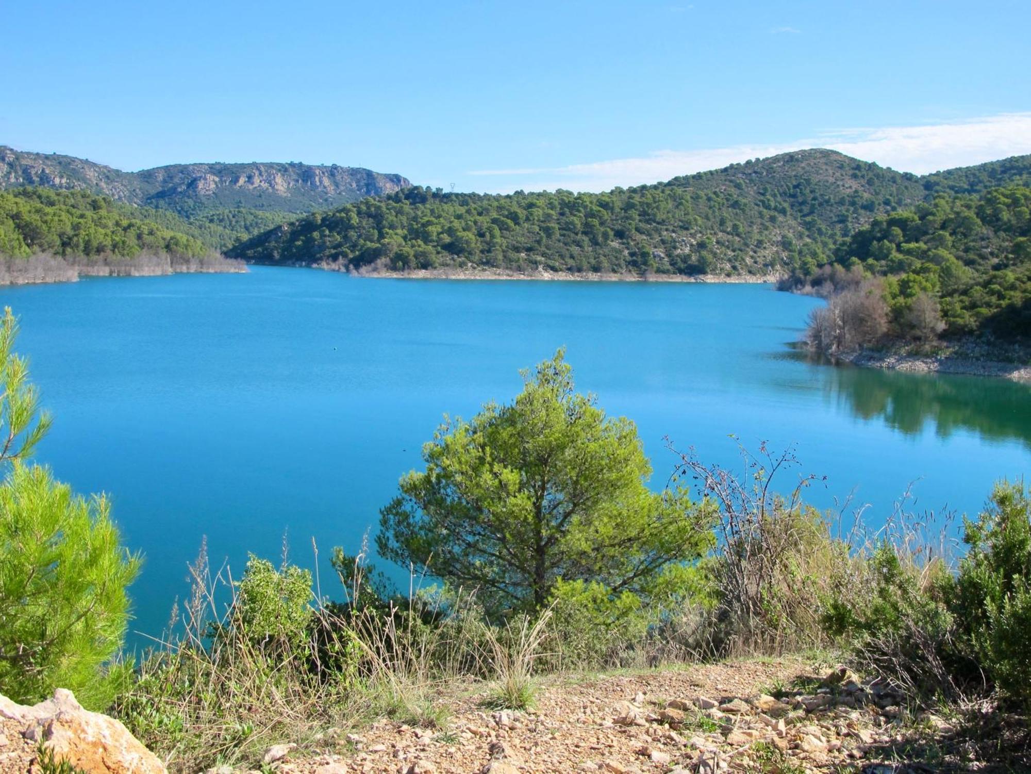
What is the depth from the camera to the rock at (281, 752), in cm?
294.5
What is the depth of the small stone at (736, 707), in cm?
336.7
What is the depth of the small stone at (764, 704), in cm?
341.2
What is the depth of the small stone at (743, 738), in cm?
301.4
